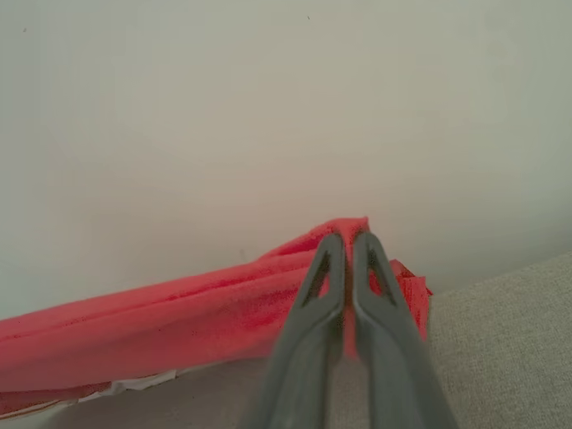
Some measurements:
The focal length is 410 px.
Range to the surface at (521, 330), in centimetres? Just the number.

18.9

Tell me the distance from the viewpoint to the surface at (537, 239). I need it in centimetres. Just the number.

33.4

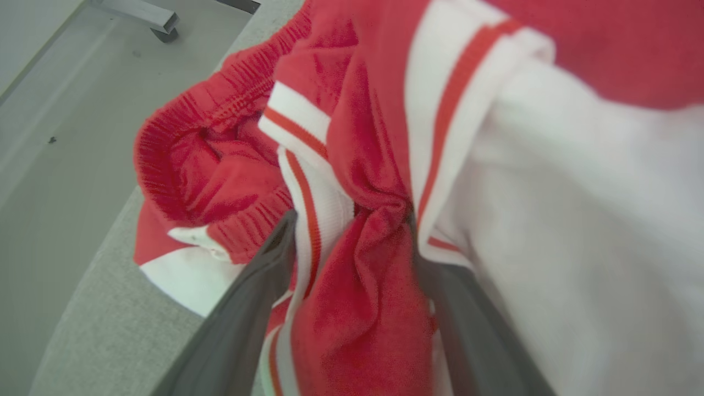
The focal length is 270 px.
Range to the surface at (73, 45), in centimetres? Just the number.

62.0

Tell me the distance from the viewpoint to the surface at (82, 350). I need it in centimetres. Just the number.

11.9

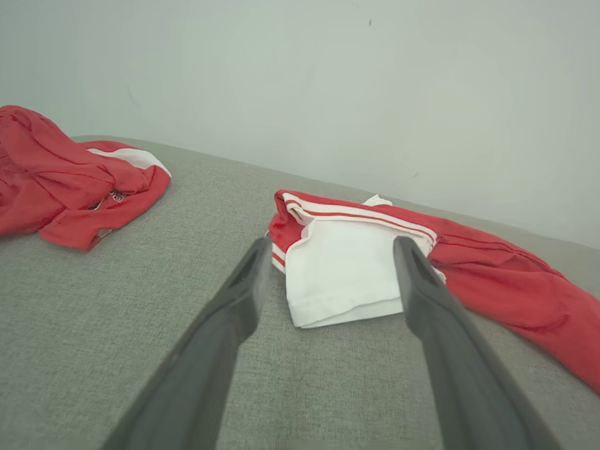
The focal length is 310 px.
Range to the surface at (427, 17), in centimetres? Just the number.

51.5

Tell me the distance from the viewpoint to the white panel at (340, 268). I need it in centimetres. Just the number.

24.1

